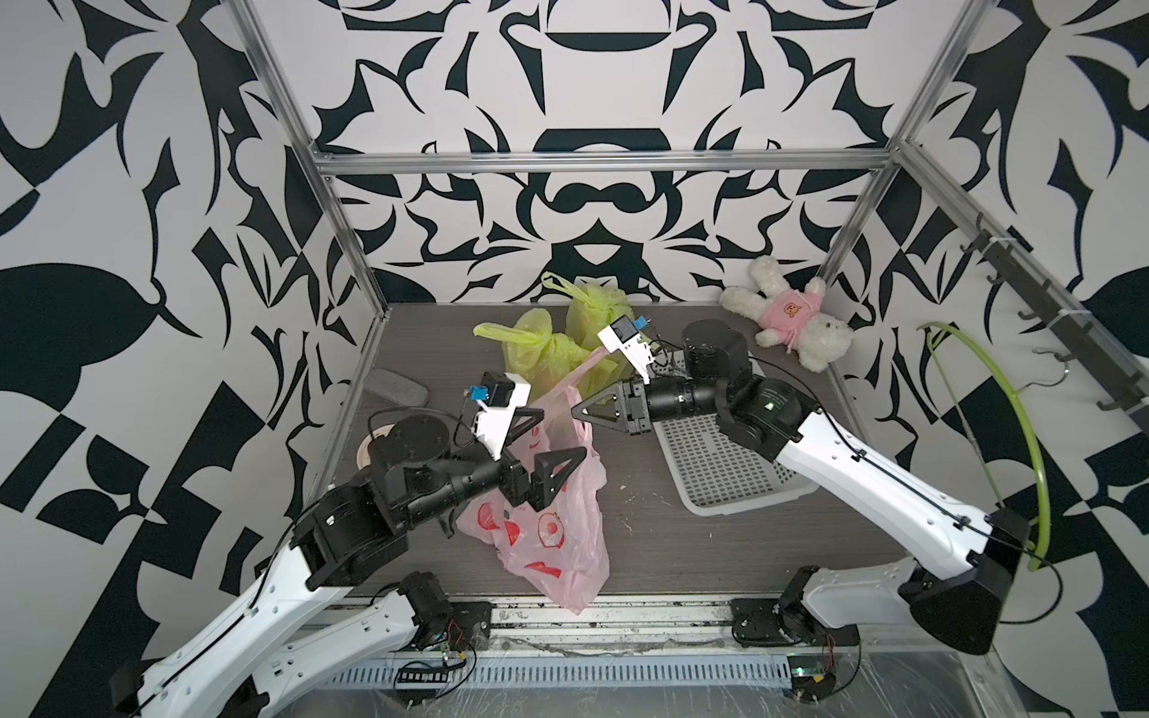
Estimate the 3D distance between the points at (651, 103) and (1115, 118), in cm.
64.1
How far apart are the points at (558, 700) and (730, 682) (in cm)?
26.9
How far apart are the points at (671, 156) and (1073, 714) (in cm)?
107.8
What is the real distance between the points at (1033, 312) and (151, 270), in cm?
120.1
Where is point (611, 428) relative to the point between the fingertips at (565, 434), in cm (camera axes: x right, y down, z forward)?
6.0, -0.8, 0.4
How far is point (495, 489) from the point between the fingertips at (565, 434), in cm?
11.7
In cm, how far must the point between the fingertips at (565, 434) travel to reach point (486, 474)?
12.0
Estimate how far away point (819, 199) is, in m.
1.035
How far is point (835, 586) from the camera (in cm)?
60.1
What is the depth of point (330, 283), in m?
1.043
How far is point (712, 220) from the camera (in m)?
1.088
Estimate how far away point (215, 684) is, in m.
0.393
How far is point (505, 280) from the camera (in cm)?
120.0
